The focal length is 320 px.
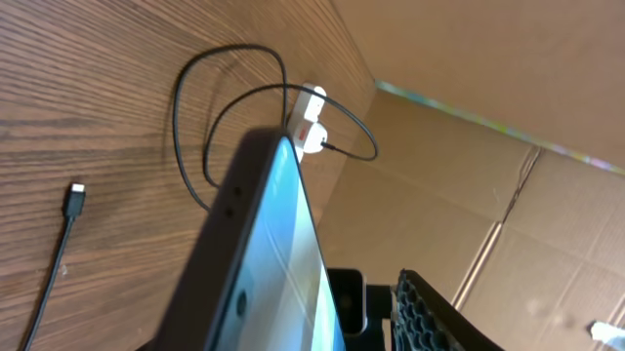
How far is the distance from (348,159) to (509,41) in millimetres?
567

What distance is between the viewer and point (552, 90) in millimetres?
492

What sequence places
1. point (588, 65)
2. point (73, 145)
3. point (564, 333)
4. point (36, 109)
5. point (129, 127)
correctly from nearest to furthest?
1. point (36, 109)
2. point (73, 145)
3. point (129, 127)
4. point (588, 65)
5. point (564, 333)

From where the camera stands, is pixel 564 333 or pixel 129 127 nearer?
pixel 129 127

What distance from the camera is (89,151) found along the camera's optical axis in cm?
25.2

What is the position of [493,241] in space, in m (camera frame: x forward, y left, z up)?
(0.802, -0.459, -0.166)

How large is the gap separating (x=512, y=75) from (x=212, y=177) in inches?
19.13

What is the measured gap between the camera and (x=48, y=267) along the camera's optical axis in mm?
261

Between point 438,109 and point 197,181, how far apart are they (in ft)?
2.285

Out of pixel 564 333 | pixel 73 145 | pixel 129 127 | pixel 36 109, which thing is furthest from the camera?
pixel 564 333

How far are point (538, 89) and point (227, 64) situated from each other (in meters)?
0.487

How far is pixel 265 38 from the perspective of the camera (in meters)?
0.386

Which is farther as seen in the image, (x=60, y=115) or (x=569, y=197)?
(x=569, y=197)

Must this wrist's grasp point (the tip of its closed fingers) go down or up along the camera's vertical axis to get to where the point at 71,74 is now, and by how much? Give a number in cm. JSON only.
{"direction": "up", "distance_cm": 10.5}

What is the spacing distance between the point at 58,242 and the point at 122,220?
0.056m

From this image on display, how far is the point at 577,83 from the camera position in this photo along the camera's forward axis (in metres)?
0.443

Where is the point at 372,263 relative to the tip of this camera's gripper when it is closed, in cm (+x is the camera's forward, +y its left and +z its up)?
(81.7, -17.1, -21.8)

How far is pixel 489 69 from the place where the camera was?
51.6cm

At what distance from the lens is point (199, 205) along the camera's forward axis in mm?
409

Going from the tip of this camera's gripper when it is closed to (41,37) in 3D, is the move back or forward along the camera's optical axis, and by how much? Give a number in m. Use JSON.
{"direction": "forward", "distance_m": 0.101}

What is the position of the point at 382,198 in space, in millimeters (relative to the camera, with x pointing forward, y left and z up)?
(907, -197, -63)

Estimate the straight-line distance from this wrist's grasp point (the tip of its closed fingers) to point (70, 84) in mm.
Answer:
232

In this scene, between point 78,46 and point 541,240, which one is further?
point 541,240

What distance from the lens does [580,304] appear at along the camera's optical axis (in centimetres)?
73.6

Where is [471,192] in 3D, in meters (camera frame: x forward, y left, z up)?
(0.824, -0.411, -0.043)

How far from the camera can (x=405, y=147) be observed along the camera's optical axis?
2.904ft

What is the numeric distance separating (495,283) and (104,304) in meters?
0.837
